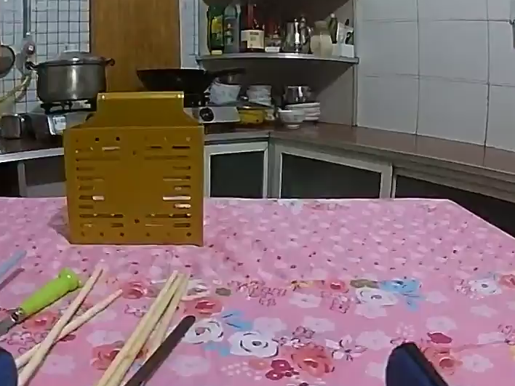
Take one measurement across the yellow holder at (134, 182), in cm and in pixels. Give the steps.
Real span ≈ 14.9 cm
Edges: (66, 167), (203, 169)
Apparent span = sqrt((203 - 66)^2 + (169 - 167)^2) = 137 px
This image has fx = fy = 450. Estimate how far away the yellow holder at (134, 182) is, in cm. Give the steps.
Distance = focal length * real span / apparent span = 450 * 14.9 / 137 = 48.9 cm
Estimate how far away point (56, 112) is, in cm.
138.5
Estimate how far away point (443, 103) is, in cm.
156.8
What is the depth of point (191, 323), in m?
0.326
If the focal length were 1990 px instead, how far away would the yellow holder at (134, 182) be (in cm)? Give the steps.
Distance = focal length * real span / apparent span = 1990 * 14.9 / 137 = 216.4 cm
